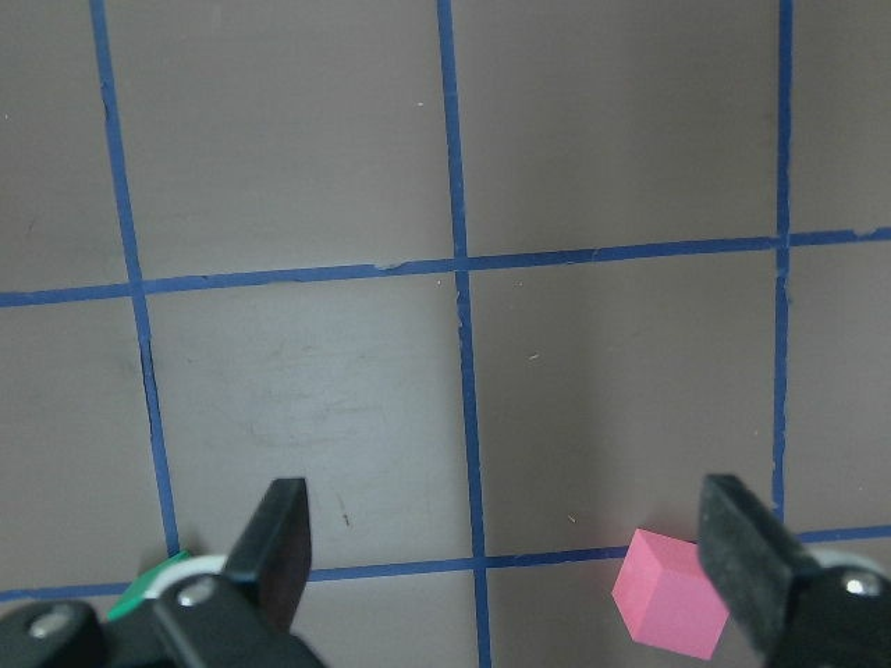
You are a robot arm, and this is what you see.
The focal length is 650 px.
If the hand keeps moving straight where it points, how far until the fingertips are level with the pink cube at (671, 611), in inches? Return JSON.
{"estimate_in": 10.3}

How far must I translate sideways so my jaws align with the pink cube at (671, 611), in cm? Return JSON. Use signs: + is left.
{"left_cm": -13.3}

